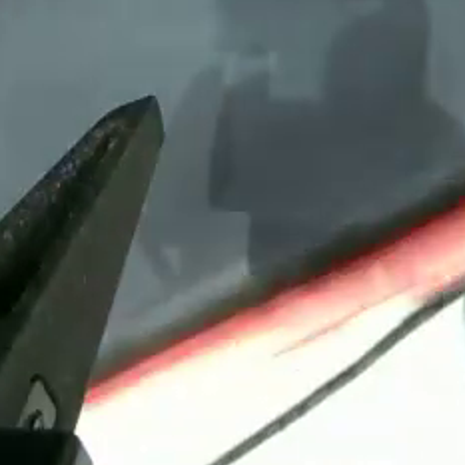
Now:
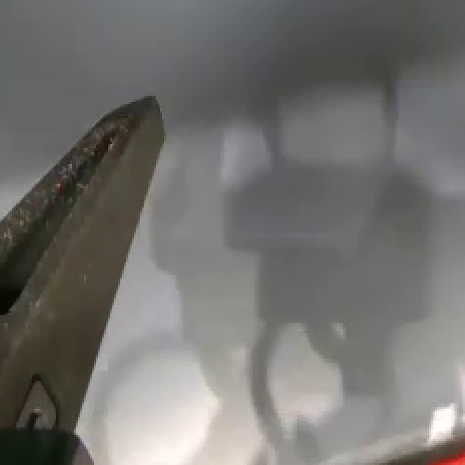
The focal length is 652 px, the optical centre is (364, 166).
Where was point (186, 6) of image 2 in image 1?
out of view
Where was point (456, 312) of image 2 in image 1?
out of view
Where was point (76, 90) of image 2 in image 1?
out of view
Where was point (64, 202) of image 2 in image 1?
on the gripper
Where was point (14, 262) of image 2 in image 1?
on the gripper
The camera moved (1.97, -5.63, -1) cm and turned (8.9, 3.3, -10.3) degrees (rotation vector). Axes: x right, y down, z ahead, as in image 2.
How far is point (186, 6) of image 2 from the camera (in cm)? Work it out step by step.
In image 1: out of view, so can't triangulate
Depth by eye ≈ 24.3 cm
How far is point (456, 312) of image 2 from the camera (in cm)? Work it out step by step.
In image 1: out of view, so can't triangulate
Depth by eye ≈ 21.8 cm
